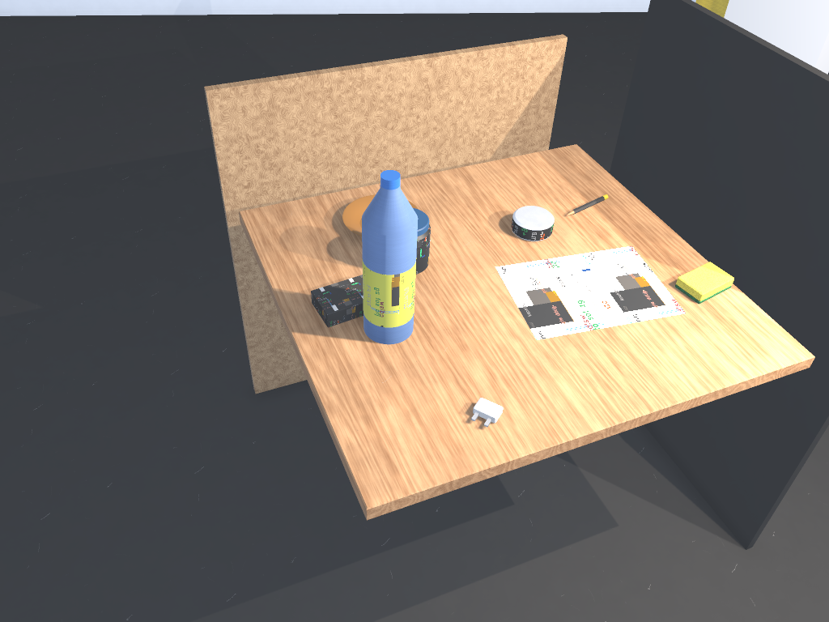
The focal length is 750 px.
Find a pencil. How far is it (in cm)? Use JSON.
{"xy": [588, 205], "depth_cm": 162.1}
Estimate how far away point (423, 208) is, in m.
1.61
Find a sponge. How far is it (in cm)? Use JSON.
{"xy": [704, 283], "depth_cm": 141.0}
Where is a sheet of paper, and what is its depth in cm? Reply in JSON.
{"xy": [587, 292], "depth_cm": 141.6}
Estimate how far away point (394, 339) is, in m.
1.29
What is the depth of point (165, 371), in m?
2.19
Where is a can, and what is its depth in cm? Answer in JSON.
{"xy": [533, 223], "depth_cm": 151.9}
